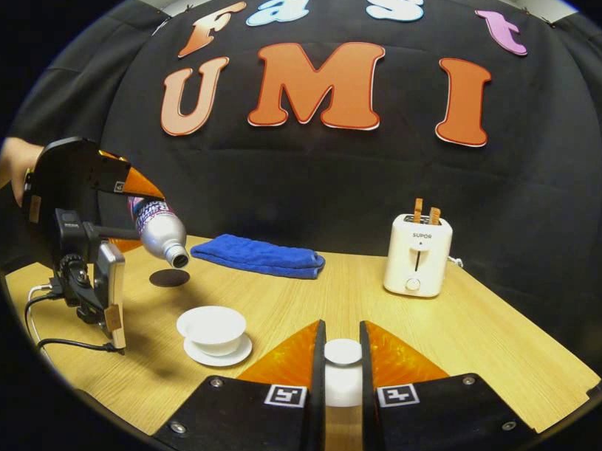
Would you say the spot at pixel (368, 156) lies more than 100 cm from where the camera is? Format: JSON Answer: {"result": false}
Between the spot at pixel (383, 300) and the spot at pixel (167, 268), which is further from where the shot was taken? Format: JSON Answer: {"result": "spot at pixel (167, 268)"}
For this image, is the spot at pixel (392, 219) less than 40 cm away from the camera? Format: JSON Answer: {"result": false}
How far back from the lens is the spot at pixel (256, 190) in centimeters? Format: JSON Answer: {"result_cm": 70}
Quick one: depth of the spot at pixel (433, 166) in centimeters? Format: JSON Answer: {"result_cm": 53}
Give the depth of the spot at pixel (516, 137) relative to the camera. Give it in centimeters. Format: JSON Answer: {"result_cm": 39}
